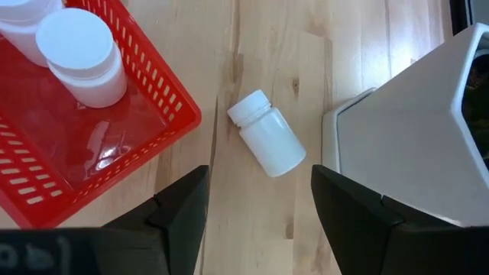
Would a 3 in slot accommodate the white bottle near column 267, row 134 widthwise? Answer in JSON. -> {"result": true}
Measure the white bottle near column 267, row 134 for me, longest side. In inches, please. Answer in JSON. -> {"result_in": 3}
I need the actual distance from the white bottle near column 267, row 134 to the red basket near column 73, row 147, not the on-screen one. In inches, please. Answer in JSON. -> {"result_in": 6}
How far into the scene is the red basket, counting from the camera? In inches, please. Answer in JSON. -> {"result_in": 7}
